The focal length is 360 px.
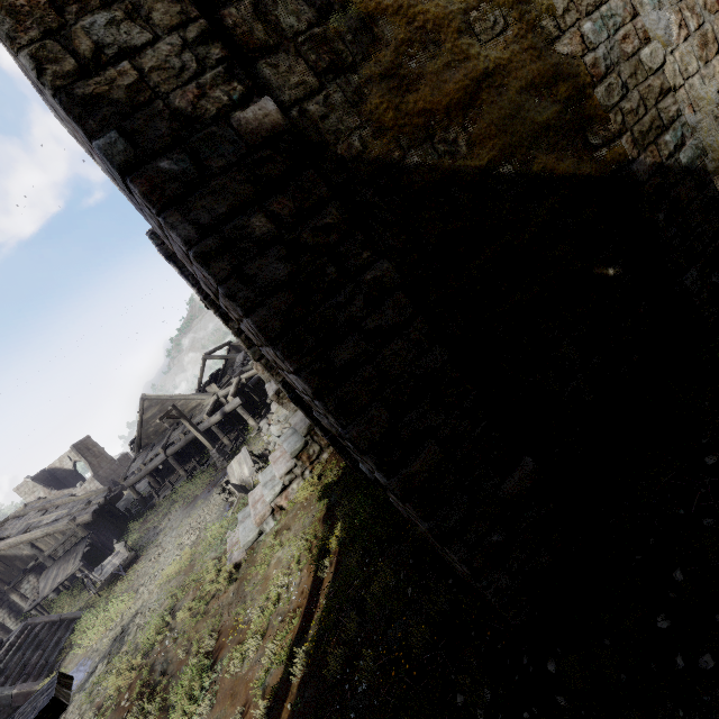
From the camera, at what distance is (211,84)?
287 centimetres

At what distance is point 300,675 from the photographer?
646cm

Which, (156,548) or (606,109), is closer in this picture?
(606,109)

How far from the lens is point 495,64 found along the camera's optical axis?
403 cm

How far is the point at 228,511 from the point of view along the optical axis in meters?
14.9

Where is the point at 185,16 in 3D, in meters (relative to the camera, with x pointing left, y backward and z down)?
(1.35, -2.79, -2.67)

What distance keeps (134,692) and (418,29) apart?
14633 millimetres

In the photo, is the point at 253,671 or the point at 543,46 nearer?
the point at 543,46

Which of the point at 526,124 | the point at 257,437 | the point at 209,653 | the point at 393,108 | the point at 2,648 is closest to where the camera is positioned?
the point at 393,108

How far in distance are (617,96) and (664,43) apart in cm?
191

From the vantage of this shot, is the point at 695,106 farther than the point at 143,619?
No

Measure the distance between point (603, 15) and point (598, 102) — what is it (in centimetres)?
102

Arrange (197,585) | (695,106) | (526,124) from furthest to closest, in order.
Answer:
(197,585), (695,106), (526,124)

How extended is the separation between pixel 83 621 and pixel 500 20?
22.2 metres

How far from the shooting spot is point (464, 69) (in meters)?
3.90

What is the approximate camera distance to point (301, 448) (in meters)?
11.9

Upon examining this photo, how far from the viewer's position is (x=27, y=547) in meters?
21.7

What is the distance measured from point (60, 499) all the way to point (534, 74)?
3527 cm

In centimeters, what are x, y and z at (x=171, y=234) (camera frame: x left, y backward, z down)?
(153, -292, -102)

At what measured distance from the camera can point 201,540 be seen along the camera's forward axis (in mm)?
14266

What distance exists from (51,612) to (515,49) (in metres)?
31.1

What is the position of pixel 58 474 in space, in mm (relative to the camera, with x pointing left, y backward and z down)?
(35971, -43031, 13783)

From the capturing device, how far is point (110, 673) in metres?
10.5
